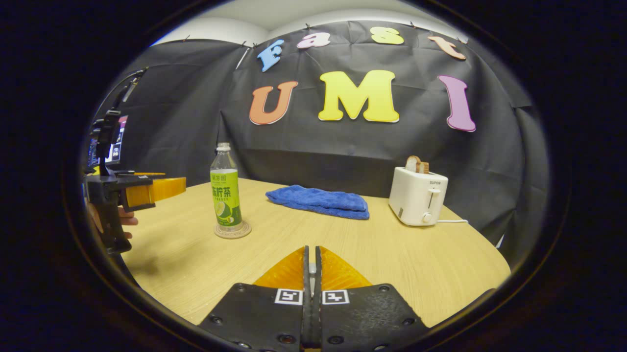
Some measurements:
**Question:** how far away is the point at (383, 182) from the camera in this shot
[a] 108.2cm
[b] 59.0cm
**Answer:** b

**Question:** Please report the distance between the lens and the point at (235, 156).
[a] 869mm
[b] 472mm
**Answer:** a

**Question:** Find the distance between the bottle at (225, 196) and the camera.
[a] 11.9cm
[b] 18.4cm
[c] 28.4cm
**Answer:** c

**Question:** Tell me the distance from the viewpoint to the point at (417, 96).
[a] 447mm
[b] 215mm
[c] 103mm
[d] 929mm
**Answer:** a

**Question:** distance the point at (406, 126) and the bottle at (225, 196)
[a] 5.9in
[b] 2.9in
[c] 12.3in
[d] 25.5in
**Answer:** d

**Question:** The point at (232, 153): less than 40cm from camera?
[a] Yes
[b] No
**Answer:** b

